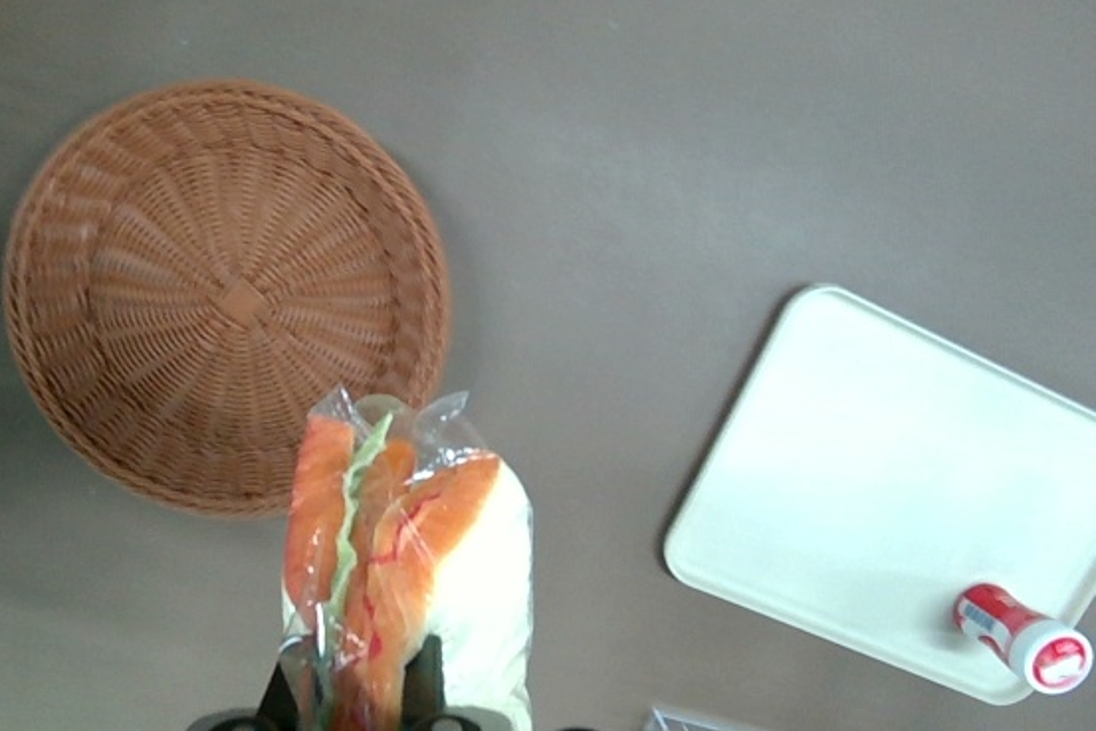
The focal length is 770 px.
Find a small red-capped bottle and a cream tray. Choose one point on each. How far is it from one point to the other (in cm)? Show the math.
Small red-capped bottle: pixel (1019, 636), depth ≈ 60.2 cm
Cream tray: pixel (876, 478), depth ≈ 62.8 cm
Difference in the image plane ≈ 15.7 cm
Depth difference = 62.8 − 60.2 = 2.6 cm
Straight-line distance = √(difference in the image plane² + depth difference²) = √(15.7² + 2.6²) = 15.9 cm
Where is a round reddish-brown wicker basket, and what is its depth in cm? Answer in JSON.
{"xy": [224, 292], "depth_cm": 54.1}
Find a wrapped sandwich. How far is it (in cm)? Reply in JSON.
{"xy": [403, 567], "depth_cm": 14.7}
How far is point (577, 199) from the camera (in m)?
0.56
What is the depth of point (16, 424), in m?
0.57
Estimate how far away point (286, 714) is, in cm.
12.3
